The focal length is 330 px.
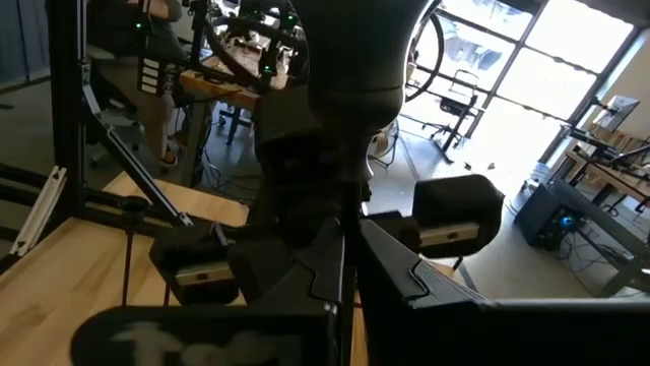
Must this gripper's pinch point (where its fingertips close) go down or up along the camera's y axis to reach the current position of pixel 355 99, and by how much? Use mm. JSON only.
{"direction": "up", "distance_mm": 41}

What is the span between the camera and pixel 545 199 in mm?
3079

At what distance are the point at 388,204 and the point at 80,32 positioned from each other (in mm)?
2746

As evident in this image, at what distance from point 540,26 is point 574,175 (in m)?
2.104

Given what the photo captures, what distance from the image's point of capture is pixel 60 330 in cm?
45.1

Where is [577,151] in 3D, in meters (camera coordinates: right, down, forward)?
(2.653, -0.298, 3.414)

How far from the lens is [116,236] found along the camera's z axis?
61.9 cm

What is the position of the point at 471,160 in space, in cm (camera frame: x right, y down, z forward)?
(205.1, -28.3, 455.6)

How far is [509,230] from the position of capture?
326.3 centimetres

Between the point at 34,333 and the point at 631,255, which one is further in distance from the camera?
the point at 631,255

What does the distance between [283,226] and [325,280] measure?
110 millimetres

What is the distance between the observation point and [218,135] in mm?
2923

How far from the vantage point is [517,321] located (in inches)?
1.37

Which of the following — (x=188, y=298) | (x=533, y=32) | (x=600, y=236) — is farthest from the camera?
(x=533, y=32)

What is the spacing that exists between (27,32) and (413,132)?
14.826 ft

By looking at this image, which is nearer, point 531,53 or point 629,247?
point 629,247

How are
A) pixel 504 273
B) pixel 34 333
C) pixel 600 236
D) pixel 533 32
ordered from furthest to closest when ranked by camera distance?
pixel 533 32, pixel 600 236, pixel 504 273, pixel 34 333

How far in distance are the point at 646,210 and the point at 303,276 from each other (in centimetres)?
381.1

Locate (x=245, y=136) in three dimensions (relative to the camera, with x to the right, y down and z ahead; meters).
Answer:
(-0.723, -0.406, 3.067)

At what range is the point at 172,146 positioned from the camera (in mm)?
1912

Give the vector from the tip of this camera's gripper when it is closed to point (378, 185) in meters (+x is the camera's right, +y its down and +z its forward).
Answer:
(0.532, 0.030, 3.168)

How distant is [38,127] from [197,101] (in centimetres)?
150.4

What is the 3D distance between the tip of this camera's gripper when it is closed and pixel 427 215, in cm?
7.8

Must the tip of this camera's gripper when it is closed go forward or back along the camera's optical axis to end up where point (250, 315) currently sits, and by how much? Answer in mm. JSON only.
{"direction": "back", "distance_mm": 75}

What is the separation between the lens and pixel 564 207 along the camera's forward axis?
291.9cm

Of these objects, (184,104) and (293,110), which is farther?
(184,104)

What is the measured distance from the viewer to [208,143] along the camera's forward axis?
2734 mm
